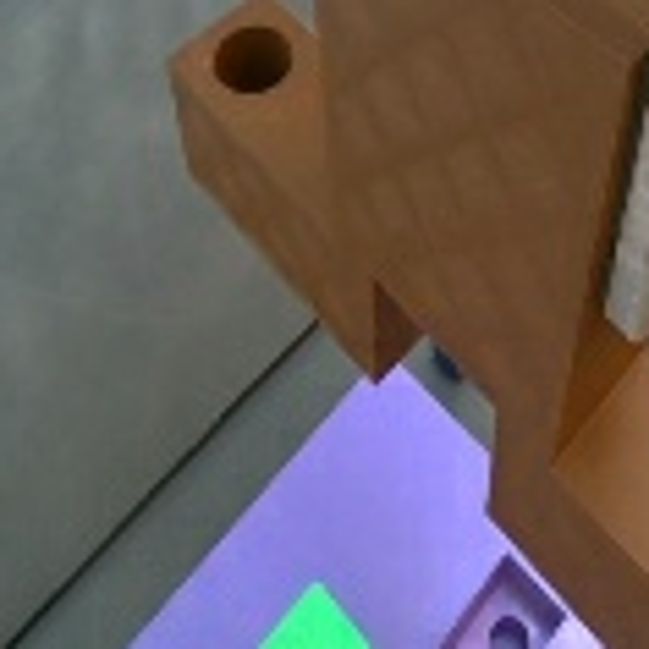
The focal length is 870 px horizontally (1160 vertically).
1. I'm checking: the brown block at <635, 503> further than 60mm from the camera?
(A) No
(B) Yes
(B) Yes
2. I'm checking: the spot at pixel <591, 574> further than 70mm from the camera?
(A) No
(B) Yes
(B) Yes
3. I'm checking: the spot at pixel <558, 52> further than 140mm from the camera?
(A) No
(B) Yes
(A) No
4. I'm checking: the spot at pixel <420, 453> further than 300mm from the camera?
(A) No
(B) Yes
(B) Yes
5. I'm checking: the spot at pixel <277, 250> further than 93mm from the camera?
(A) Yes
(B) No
(A) Yes
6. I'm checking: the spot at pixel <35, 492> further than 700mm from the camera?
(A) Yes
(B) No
(B) No
